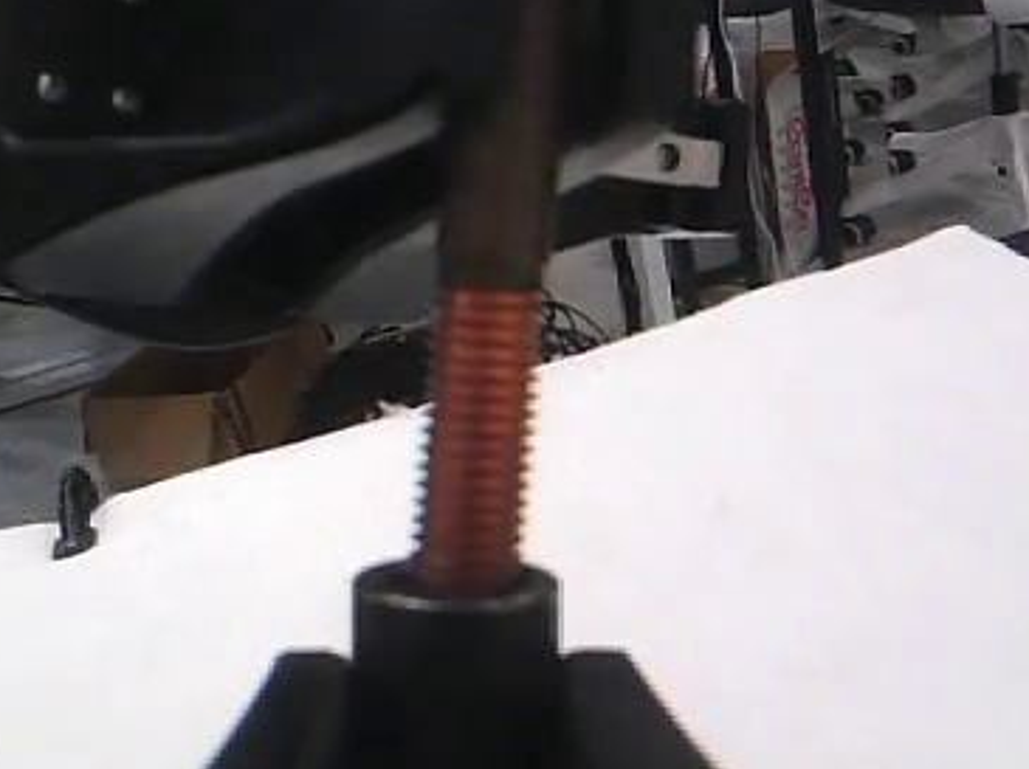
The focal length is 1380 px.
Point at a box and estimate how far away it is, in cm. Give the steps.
Position in the image: (173, 415)
Edge pixels: (88, 435), (322, 363)
Apparent size = sqrt((322 - 88)**2 + (435 - 363)**2) = 245 px
Actual size ~ 37.7 cm
Distance = focal length * actual size / apparent size = 1380 * 37.7 / 245 = 212.4 cm
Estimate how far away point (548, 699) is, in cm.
11.0
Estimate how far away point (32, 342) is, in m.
3.138
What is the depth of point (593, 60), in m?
0.107
